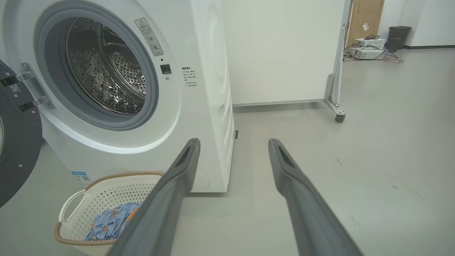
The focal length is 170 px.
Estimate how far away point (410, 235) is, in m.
0.444
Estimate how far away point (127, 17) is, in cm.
36.8
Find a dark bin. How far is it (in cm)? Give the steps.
Pixel: (396, 35)
Opposite edges: (388, 33), (405, 41)
Size in pixels = sqrt((405 - 388)^2 + (41 - 33)^2) = 19 px
Physical size ≈ 24.1 cm
Depth = focal length * physical size / size in pixels = 170 * 24.1 / 19 = 215.6 cm
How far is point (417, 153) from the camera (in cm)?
68.8
